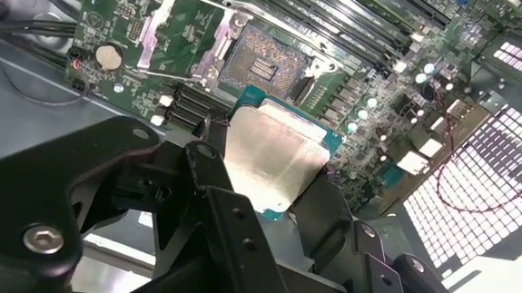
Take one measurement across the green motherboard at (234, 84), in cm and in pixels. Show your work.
Actual span ≈ 32.7 cm
Edge pixels: (73, 84), (467, 84)
Apparent span = 467 − 73 = 394 px
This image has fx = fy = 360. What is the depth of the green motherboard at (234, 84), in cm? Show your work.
Depth = focal length × actual span ÷ apparent span = 360 × 32.7 ÷ 394 = 29.9 cm
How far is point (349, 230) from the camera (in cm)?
11.8
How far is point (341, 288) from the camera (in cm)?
9.3
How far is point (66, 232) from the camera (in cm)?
6.2
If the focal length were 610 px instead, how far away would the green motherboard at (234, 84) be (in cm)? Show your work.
Depth = focal length × actual span ÷ apparent span = 610 × 32.7 ÷ 394 = 50.6 cm
